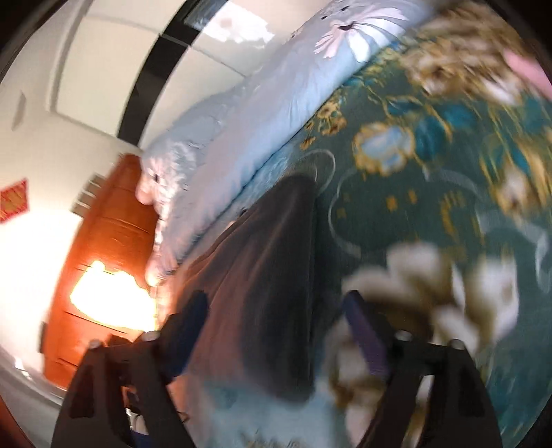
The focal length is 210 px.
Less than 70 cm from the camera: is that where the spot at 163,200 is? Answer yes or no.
no
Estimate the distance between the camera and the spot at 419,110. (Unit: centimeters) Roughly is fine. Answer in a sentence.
The camera is separated from the spot at 419,110 by 14 cm.
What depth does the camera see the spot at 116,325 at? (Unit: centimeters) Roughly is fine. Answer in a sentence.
The range from the camera to the spot at 116,325 is 79 cm.
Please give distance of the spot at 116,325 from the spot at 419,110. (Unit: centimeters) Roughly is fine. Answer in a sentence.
The spot at 116,325 and the spot at 419,110 are 128 cm apart.
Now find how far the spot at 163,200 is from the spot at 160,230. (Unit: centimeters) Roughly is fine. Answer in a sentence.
The distance separating the spot at 160,230 and the spot at 163,200 is roughly 18 cm.
